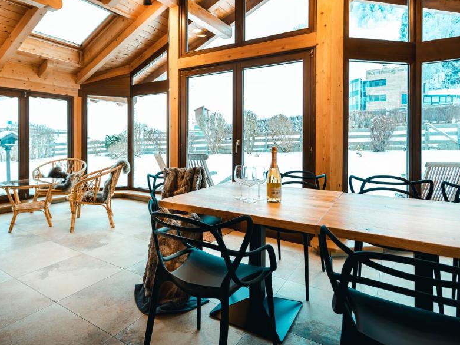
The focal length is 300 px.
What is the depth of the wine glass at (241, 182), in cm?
202.9
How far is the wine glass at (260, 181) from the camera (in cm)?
197.0
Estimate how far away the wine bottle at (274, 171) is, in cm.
187.6
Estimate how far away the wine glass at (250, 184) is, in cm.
198.7
